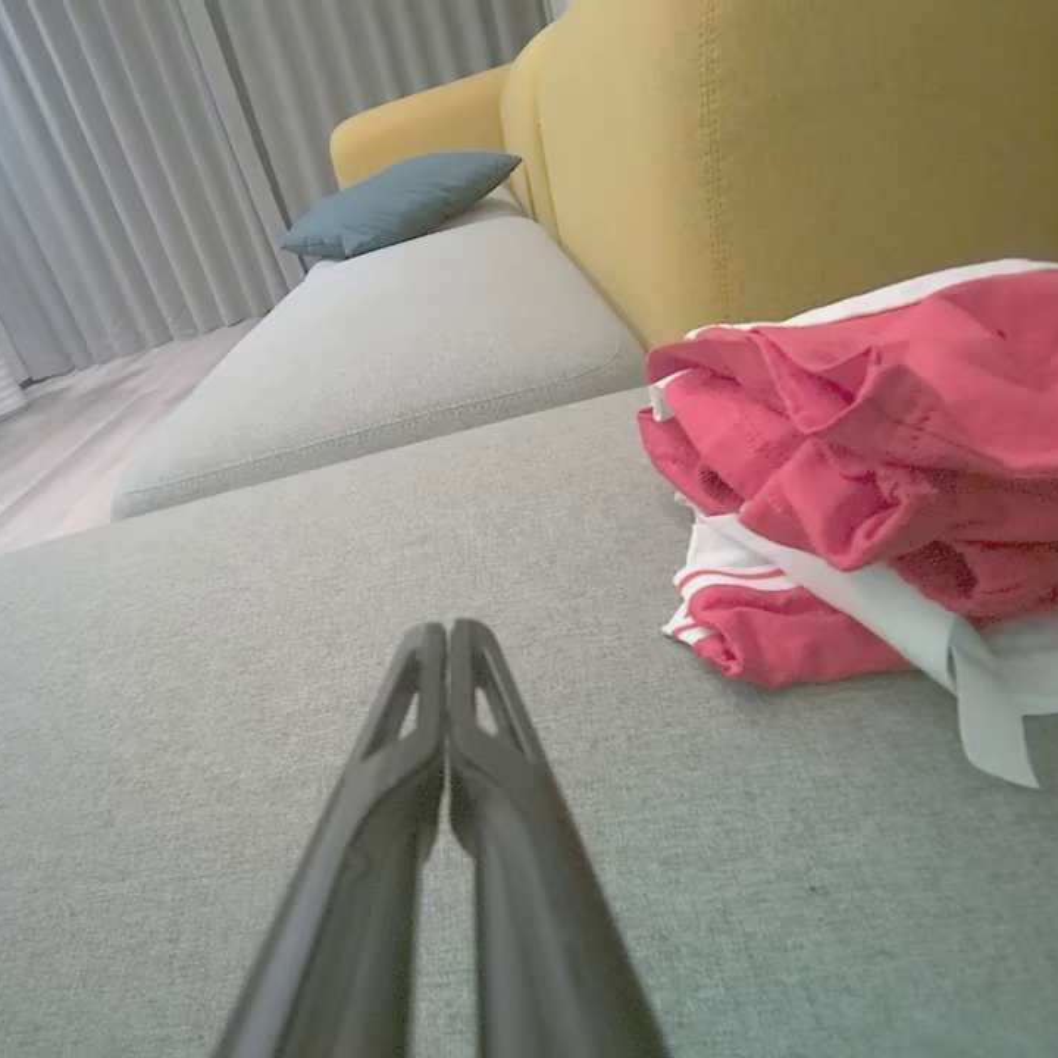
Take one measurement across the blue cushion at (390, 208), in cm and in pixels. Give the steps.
True span ≈ 54.5 cm
Endpoints: (298, 253), (502, 154)
Span in pixels = √((502 - 298)² + (253 - 154)²) = 227 px
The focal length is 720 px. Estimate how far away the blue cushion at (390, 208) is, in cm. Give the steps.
Depth = focal length · true span / span in pixels = 720 · 54.5 / 227 = 172.9 cm
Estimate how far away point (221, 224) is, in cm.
354.3
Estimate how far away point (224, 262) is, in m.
3.629
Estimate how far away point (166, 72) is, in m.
3.220
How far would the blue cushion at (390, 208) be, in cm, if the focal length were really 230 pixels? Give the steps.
Depth = focal length · true span / span in pixels = 230 · 54.5 / 227 = 55.2 cm
